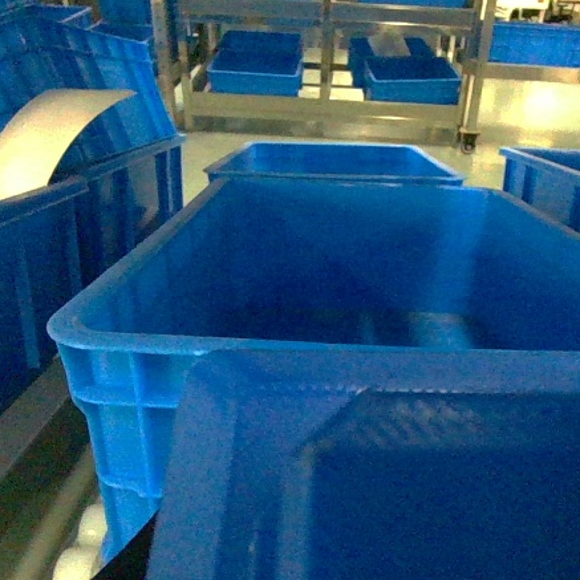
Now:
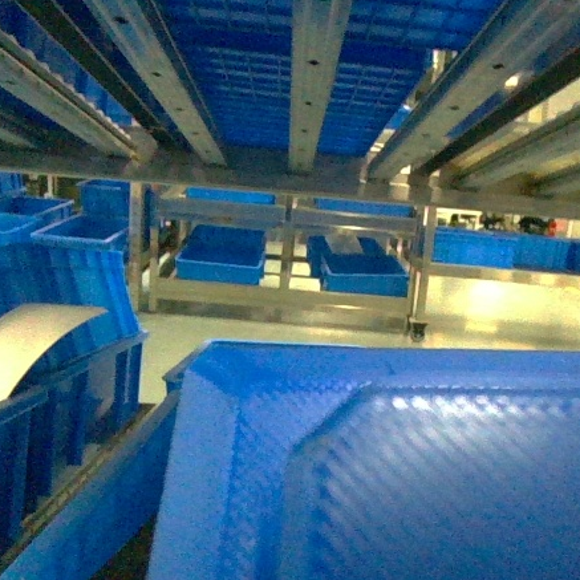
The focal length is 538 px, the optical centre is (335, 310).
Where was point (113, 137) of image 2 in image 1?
out of view
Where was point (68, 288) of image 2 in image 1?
[93, 79]
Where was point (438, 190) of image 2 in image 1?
out of view
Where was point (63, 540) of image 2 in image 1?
[113, 288]
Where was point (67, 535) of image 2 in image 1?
[117, 284]
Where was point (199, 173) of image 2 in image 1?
out of view
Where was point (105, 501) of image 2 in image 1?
[154, 263]
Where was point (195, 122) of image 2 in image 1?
out of view
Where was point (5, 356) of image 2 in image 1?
[38, 143]
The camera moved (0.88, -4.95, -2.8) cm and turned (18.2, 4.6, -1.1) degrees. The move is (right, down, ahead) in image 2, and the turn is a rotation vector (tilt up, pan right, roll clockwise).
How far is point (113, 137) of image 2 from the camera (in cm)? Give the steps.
Match in image 1: out of view, so can't triangulate
Depth ≈ 83.0 cm
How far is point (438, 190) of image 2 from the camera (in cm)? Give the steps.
Match in image 1: out of view, so can't triangulate
Depth ≈ 98.8 cm
